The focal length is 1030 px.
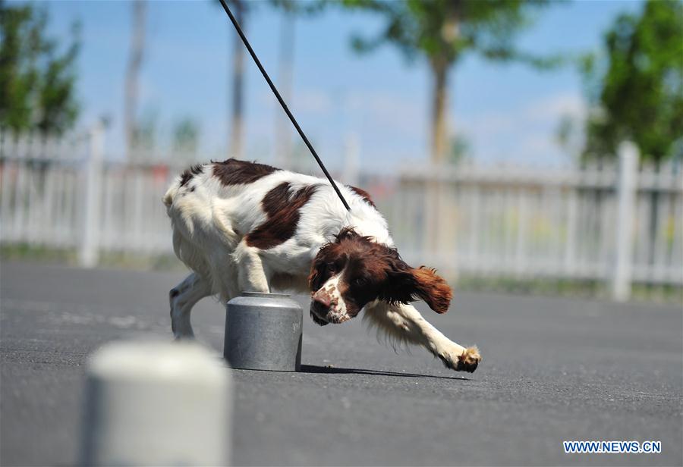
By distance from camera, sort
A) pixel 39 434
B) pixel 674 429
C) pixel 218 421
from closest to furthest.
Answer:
1. pixel 218 421
2. pixel 39 434
3. pixel 674 429

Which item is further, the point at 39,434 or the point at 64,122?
the point at 64,122

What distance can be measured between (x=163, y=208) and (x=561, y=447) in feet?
53.3

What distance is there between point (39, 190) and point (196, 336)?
1199cm

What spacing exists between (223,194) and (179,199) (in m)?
0.39

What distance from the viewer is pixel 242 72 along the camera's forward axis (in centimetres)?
2677

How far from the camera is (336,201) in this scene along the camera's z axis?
6527mm

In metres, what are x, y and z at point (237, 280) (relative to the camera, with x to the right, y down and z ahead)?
(-0.68, 0.31, 6.75)

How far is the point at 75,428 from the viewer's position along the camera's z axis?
399cm

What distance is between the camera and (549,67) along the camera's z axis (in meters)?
23.4

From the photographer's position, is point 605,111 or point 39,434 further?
point 605,111

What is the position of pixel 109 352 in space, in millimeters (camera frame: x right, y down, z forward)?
(-701, 359, 3127)

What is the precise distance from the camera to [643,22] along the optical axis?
28.5 meters

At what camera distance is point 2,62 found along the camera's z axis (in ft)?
88.4

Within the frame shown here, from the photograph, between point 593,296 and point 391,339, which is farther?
point 593,296

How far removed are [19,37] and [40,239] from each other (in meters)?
9.08

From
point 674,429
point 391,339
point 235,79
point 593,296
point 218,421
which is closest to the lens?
point 218,421

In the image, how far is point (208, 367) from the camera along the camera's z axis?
3.07m

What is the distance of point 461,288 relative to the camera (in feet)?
60.7

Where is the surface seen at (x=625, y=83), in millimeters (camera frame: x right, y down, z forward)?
(7923, -4178, 28812)

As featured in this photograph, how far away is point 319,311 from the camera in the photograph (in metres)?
5.71

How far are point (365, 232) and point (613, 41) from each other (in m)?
24.7

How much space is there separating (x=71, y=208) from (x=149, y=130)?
36.5m
